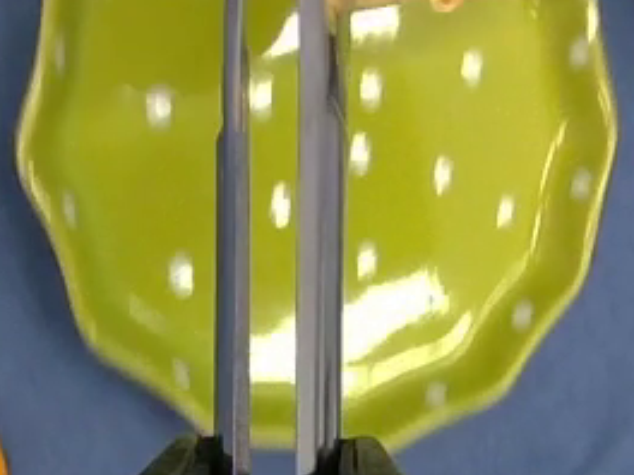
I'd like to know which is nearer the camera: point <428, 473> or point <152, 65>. point <152, 65>
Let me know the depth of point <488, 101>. 32.1 cm
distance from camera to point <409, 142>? 30.9 cm
